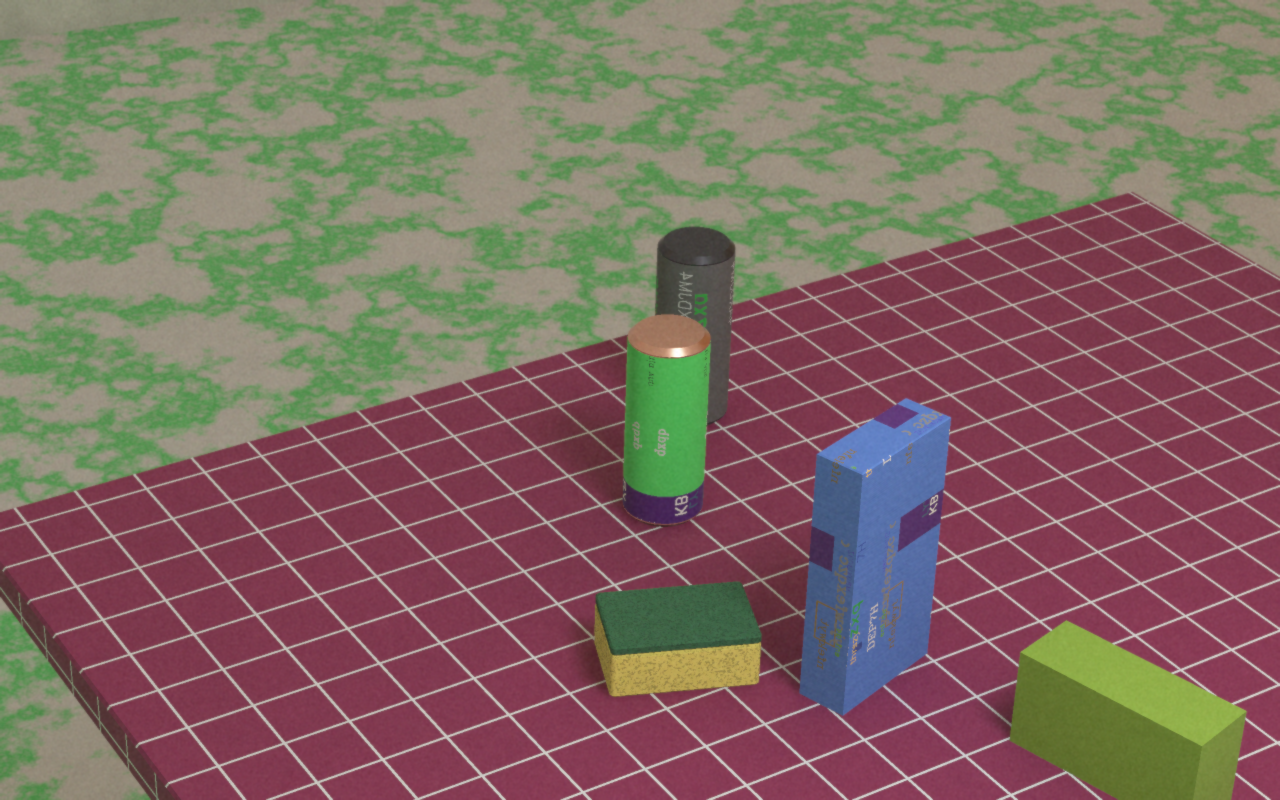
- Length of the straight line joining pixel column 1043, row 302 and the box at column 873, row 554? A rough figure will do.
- 55 centimeters
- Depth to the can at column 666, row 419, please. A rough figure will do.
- 173 centimeters
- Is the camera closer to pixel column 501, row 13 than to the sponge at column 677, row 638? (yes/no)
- no
